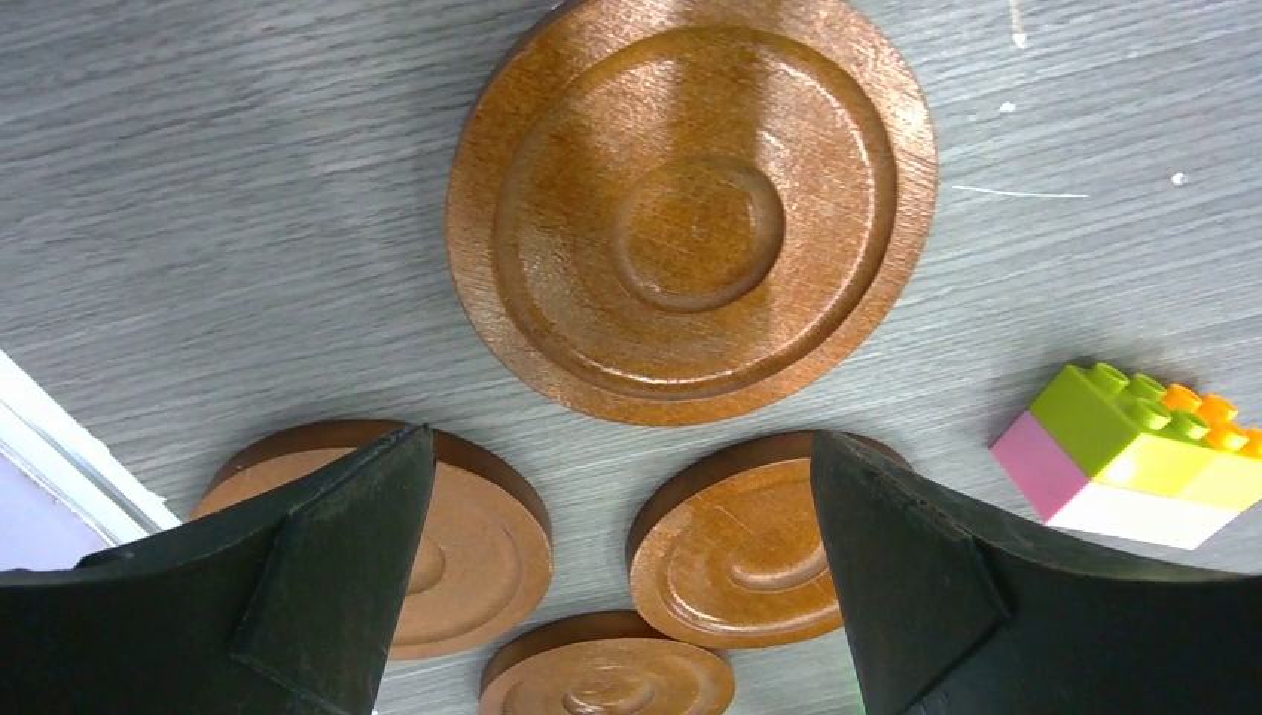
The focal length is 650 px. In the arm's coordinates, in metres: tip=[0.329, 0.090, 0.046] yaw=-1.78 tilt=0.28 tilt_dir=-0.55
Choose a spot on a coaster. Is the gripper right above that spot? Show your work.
Coaster: pixel (593, 663)
Spot straight below the gripper: (613, 383)
Offset right in the image ≈ -0.009 m
Offset up in the image ≈ -0.145 m
Image right, in the arm's axes = (cos(yaw), sin(yaw)) = (cos(-1.78), sin(-1.78)) = (-0.208, -0.978)
Image up, in the arm's axes = (-sin(yaw), cos(yaw)) = (0.978, -0.208)
Move = offset right × image right + offset up × image up = -0.009 × (-0.208, -0.978) + (-0.145) × (0.978, -0.208) = (-0.140, 0.039) m
New position = tip + move = (0.329, 0.090) + (-0.140, 0.039) = (0.189, 0.129) m
Distance to move = √((-0.140)² + 0.039²) = 0.145 m
Lined up (within 0.02 m)? 0.145 ≥ 0.02, so no
